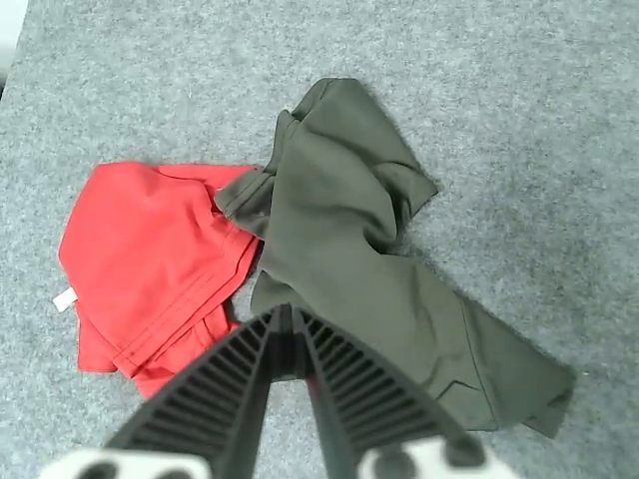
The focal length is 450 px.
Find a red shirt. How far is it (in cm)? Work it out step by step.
Location: (150, 259)
Edge pixels: (67, 277), (242, 283)
Span in the image = sqrt((242 - 67)^2 + (283 - 277)^2) = 175 px
Real span: about 13.5 cm
Depth = focal length * real span / span in the image = 450 * 13.5 / 175 = 34.7 cm
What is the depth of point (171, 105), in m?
0.40
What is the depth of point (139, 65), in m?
0.42
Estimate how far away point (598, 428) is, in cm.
27.6
